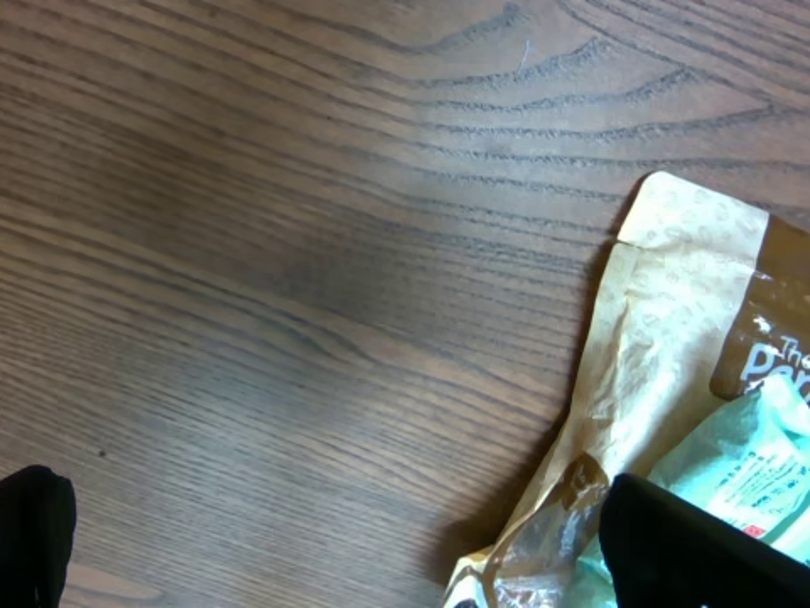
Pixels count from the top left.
Should a rope on the beige-and-brown snack bag seen at (729, 304) be pulled rightwards to centre it in the frame? -> no
If the two vertical halves of the frame changed places, would the green packet seen at (763, 470) be found to the right of the centre line? -> no
